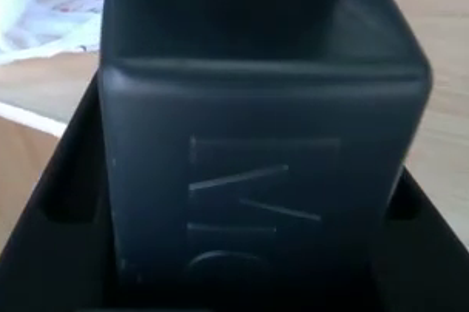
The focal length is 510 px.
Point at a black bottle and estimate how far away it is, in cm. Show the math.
Location: (264, 73)
Endpoints: (102, 56), (425, 58)
Apparent span = √((425 − 102)² + (58 − 56)²) = 323 px
Physical span ≈ 3.6 cm
Depth = focal length × physical span / apparent span = 510 × 3.6 / 323 = 5.7 cm
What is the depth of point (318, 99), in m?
0.055
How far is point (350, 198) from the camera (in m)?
0.064
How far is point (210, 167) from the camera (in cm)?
6.1
